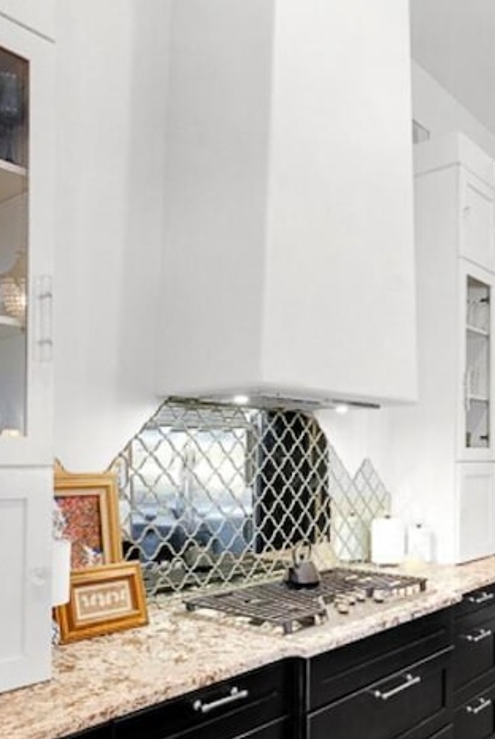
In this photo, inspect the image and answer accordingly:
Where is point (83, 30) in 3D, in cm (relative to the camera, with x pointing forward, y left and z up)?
(235, 49, 102)

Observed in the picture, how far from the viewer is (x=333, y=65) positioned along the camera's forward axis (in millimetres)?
2391

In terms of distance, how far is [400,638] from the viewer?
214 centimetres

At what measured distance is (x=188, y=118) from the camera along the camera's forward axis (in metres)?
2.45

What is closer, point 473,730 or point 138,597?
point 138,597

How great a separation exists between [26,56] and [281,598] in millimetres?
1658

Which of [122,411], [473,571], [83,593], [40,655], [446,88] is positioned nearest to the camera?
[40,655]

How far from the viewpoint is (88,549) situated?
203cm

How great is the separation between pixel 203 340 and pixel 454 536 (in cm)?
163

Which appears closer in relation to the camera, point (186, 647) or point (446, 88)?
point (186, 647)

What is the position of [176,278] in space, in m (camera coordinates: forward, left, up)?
(2.38, 0.22, 0.28)

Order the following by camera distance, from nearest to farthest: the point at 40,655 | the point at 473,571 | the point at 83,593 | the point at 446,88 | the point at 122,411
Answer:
the point at 40,655
the point at 83,593
the point at 122,411
the point at 473,571
the point at 446,88

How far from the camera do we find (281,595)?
2324 millimetres

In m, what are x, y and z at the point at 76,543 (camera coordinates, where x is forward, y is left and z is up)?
(2.02, 0.48, -0.50)

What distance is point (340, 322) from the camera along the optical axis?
7.51 feet

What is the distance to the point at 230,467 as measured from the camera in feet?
8.40

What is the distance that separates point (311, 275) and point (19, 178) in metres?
0.88

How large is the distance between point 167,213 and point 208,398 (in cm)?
63

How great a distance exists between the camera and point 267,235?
6.83ft

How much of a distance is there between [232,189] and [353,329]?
0.58 m

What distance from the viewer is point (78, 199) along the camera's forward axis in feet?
7.49

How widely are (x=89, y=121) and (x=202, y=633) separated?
1586 mm

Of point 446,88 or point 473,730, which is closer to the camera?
point 473,730
